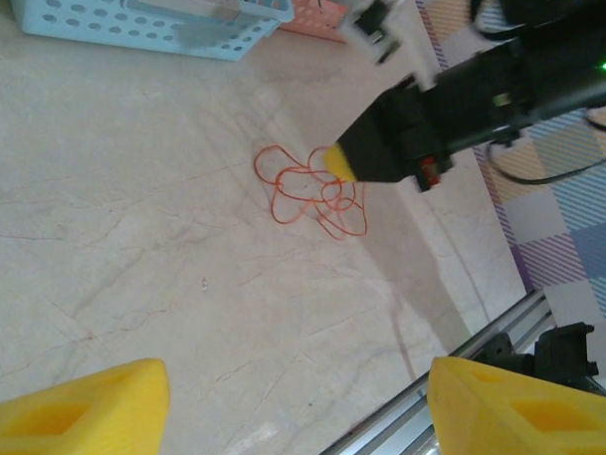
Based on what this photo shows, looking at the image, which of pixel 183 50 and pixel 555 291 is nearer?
pixel 183 50

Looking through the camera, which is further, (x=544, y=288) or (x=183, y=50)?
(x=544, y=288)

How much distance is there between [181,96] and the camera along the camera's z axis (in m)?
0.346

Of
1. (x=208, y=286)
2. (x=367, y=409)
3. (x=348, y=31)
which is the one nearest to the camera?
(x=348, y=31)

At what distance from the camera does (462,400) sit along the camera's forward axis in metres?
0.077

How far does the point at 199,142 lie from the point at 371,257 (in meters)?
0.226

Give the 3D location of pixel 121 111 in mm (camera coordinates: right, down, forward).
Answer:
(-143, -92, 305)

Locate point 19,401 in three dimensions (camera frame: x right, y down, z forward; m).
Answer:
(-0.052, 0.032, 0.069)

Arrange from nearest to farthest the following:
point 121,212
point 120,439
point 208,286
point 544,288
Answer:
point 120,439, point 121,212, point 208,286, point 544,288

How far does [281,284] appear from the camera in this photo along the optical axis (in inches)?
13.99

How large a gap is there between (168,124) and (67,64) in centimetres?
8.3

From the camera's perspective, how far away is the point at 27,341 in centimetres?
22.4

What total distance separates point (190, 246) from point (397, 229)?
28.0 cm

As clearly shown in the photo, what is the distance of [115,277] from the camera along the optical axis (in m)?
0.267

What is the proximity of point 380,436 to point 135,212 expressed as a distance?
30.4 centimetres

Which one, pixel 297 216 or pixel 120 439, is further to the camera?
pixel 297 216

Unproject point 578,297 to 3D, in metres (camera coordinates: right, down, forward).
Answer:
(0.491, 0.124, 0.698)

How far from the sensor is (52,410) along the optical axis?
0.070 meters

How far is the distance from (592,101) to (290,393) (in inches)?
11.60

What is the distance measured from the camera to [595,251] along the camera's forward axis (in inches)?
26.44

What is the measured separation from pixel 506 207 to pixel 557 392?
77.8cm

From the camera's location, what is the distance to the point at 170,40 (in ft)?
1.074

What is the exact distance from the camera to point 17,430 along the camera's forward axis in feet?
0.207
